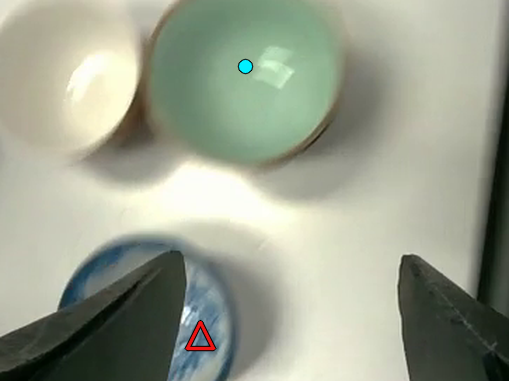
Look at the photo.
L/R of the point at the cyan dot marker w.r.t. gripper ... Left
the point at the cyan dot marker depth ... 0.368 metres
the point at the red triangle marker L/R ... Left
